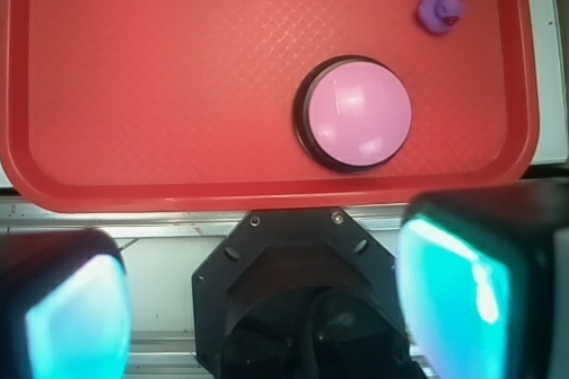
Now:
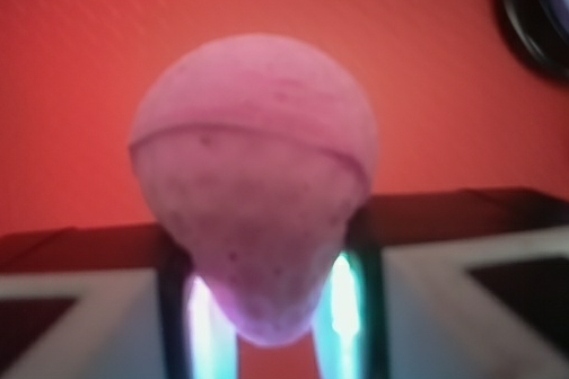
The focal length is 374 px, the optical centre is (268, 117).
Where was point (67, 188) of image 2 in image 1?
out of view
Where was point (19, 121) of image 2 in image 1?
out of view
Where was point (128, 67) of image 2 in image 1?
out of view
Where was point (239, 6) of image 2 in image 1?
out of view
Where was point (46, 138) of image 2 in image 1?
out of view
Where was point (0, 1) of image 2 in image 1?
out of view
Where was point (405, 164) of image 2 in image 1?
out of view
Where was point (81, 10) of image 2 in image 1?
out of view
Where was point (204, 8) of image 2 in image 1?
out of view
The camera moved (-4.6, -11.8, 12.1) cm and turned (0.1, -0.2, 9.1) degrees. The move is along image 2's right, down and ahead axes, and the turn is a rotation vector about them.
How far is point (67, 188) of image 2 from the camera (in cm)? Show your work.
Same point in image 1: out of view, so can't triangulate
Estimated depth: about 16.8 cm
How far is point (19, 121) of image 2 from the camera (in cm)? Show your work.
Same point in image 1: out of view, so can't triangulate
Estimated depth: about 16.9 cm
